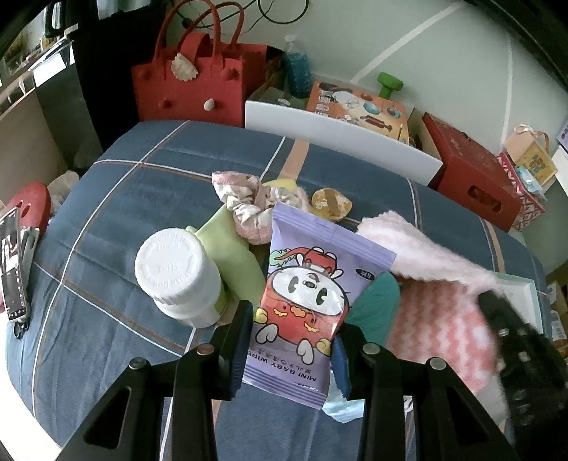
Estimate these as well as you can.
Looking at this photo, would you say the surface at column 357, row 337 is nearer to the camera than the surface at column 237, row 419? yes
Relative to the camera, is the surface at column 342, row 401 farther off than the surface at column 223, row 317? no
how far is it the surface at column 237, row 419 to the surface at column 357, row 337 About 159 mm, straight-line.
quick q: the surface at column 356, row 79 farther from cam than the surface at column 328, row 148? yes
